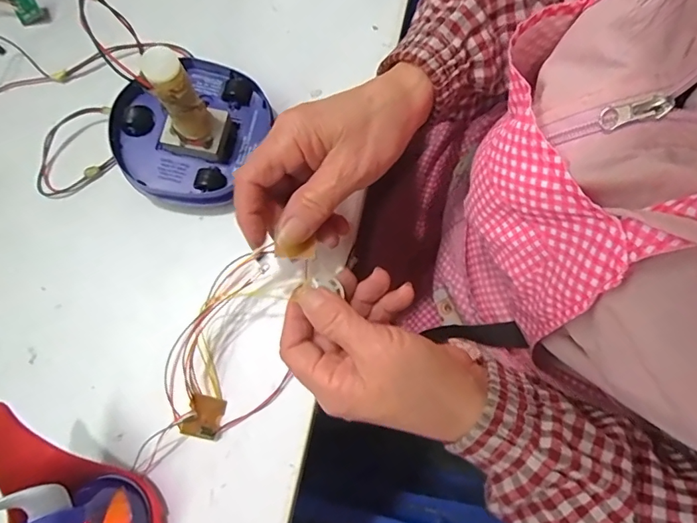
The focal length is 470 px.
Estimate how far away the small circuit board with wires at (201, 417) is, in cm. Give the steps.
Edges: (208, 395), (196, 437)
Physical size ≈ 2.7 cm
Size in pixels = √((208 - 196)² + (437 - 395)²) = 44 px
Depth = focal length × physical size / size in pixels = 470 × 2.7 / 44 = 28.8 cm
